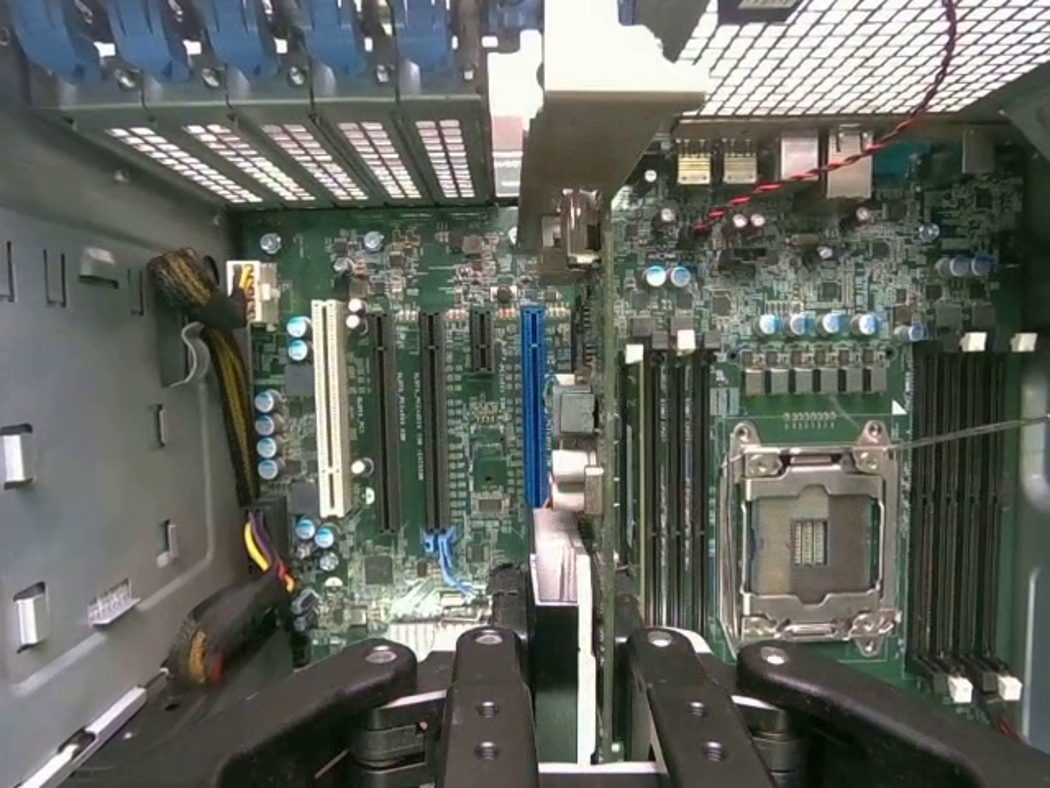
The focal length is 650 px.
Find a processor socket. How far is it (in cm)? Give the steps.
Location: (808, 513)
Edges: (808, 447), (808, 641)
Span in pixels = 641 - 447 = 194 px
Real span: about 8.2 cm
Depth = focal length * real span / span in pixels = 650 * 8.2 / 194 = 27.5 cm
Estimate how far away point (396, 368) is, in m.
0.26
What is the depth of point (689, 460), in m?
0.27
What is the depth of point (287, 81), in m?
0.15
